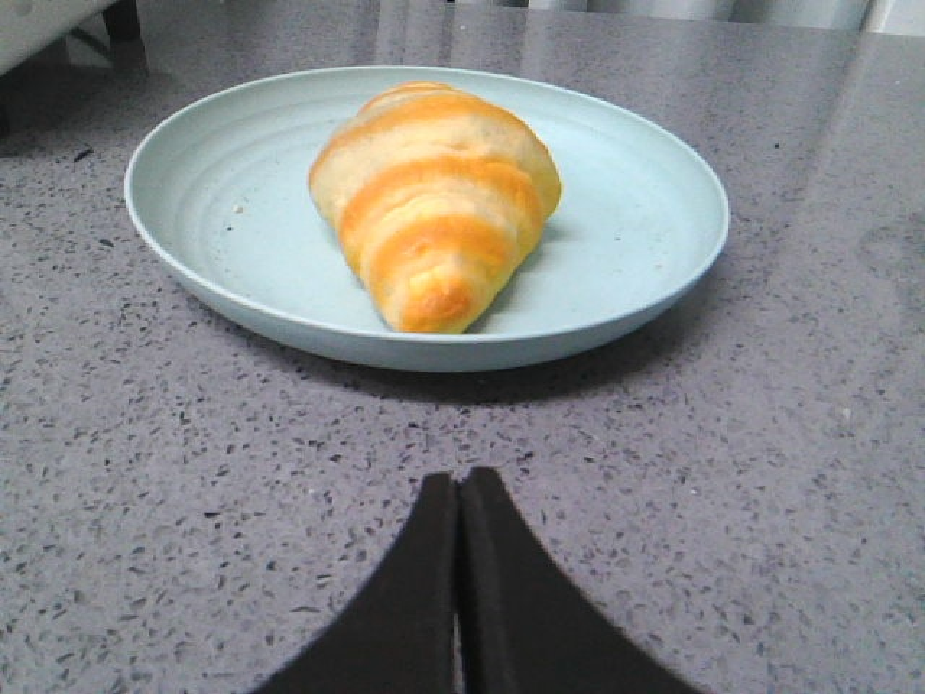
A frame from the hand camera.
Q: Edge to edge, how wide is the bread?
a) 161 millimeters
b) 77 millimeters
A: b)
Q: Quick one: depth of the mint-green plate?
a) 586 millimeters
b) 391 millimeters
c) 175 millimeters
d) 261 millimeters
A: d)
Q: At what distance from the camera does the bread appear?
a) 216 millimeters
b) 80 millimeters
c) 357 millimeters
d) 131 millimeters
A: a)
